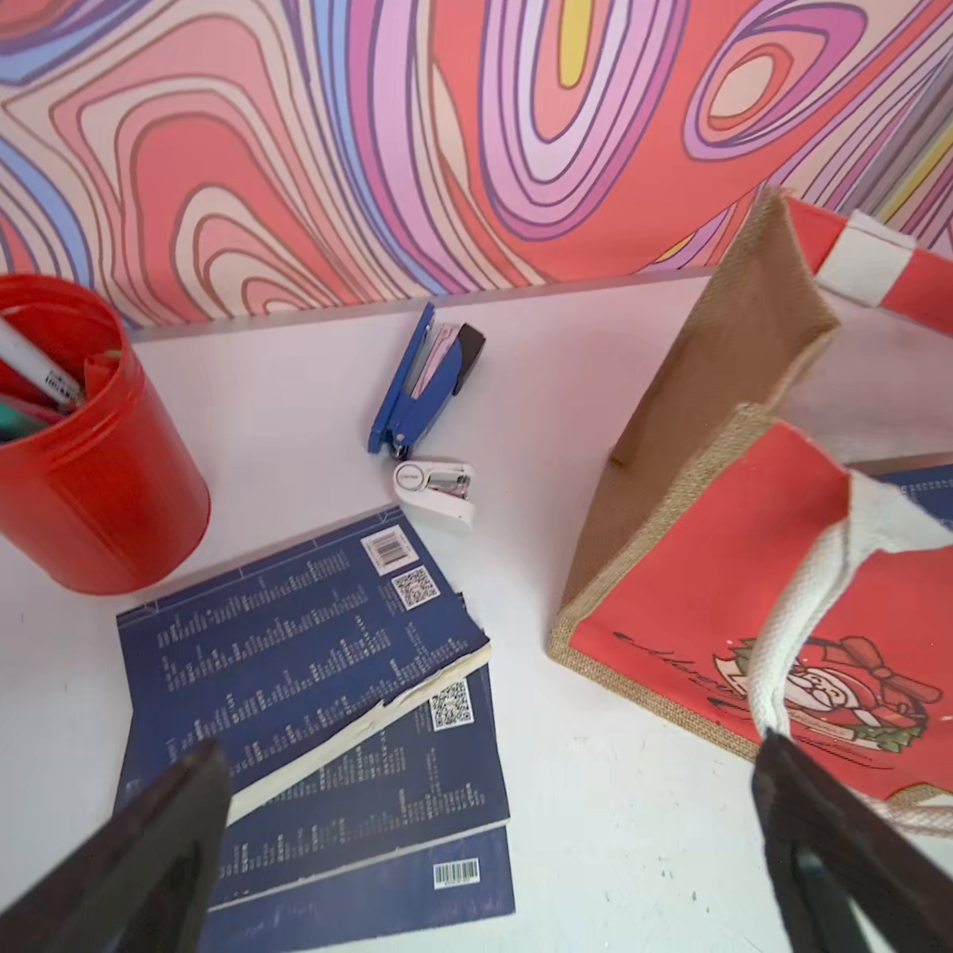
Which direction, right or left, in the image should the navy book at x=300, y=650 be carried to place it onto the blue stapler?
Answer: right
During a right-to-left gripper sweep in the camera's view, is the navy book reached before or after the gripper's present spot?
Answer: after
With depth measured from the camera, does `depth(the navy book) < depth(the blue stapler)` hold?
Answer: yes
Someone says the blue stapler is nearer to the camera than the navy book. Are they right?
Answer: no
